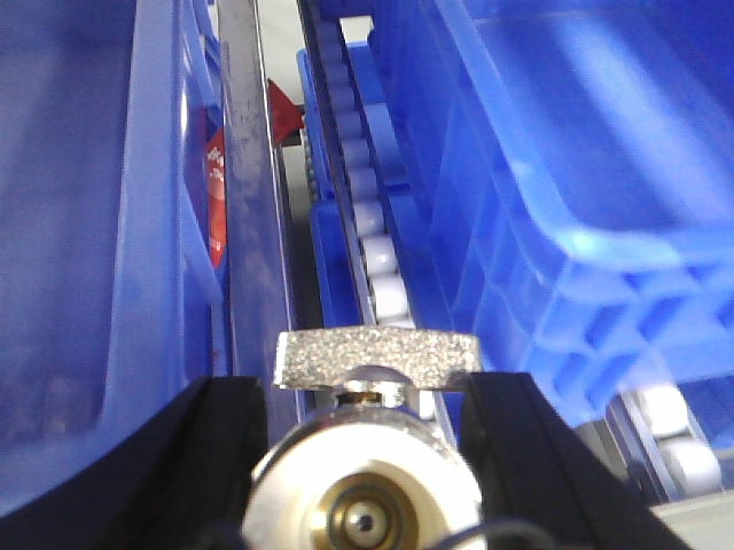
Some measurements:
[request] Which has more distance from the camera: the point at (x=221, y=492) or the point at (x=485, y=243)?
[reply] point at (x=485, y=243)
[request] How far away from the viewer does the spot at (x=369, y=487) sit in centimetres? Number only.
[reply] 9.3
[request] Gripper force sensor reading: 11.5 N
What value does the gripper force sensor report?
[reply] The gripper force sensor reports 11.5 N.
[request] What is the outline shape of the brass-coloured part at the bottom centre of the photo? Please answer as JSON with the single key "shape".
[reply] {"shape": "circular"}
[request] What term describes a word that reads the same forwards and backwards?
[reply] A palindrome
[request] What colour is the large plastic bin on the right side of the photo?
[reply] The large plastic bin on the right is blue.
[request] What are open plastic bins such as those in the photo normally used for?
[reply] They are normally used for storing and transporting parts or goods.
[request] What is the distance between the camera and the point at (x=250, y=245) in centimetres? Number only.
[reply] 36.8
